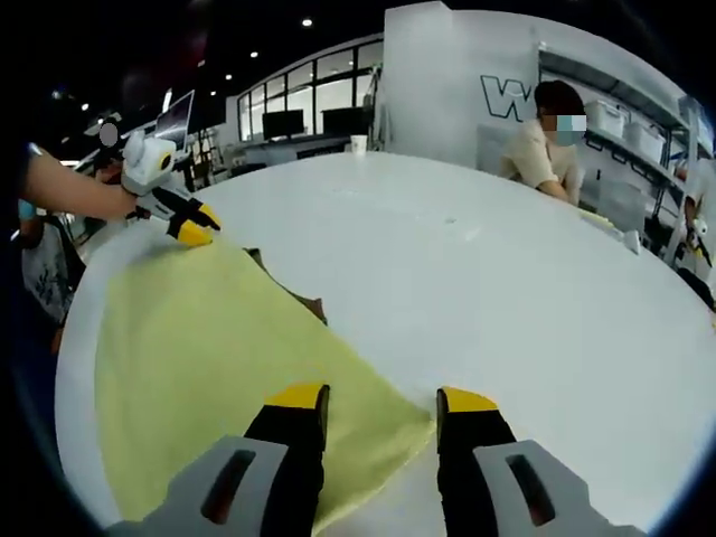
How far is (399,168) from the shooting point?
667 millimetres

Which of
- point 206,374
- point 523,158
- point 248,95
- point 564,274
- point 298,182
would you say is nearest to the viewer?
point 206,374

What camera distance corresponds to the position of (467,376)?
13.5cm

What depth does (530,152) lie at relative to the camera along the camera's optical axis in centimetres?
66.5

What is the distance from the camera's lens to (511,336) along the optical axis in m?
0.161

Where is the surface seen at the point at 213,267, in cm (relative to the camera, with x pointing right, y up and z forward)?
(-17.7, 1.3, 22.2)

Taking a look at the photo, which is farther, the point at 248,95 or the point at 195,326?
the point at 248,95

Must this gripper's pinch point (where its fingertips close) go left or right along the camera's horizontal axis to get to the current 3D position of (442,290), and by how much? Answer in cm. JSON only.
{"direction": "right", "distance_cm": 5.2}

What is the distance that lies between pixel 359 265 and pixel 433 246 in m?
0.095

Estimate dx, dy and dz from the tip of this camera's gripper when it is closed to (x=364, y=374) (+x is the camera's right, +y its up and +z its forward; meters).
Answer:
(-0.016, -0.002, 0.008)

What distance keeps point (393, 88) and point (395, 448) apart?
2983 mm

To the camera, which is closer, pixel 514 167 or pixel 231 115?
pixel 514 167

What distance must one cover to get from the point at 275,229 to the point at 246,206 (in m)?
0.158

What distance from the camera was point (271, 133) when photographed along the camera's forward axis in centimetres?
234.4

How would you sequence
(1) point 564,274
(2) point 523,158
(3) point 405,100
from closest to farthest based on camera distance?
(1) point 564,274 → (2) point 523,158 → (3) point 405,100

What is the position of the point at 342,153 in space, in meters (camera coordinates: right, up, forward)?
(-0.128, 0.564, 0.950)

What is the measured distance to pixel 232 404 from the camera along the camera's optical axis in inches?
4.34

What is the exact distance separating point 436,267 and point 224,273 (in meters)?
0.222

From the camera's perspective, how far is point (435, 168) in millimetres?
713

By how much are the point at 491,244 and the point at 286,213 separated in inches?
12.19

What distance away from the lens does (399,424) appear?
4.31 inches

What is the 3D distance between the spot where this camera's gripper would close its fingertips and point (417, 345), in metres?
0.038

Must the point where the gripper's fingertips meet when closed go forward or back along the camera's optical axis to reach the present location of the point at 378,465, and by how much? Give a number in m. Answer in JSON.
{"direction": "back", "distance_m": 0.037}

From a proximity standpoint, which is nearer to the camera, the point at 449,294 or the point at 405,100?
the point at 449,294

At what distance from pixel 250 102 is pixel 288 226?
21.361 ft

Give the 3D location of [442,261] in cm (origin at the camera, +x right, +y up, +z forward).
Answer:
(7.6, 1.9, 24.4)

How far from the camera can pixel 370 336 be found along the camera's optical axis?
16.3 cm
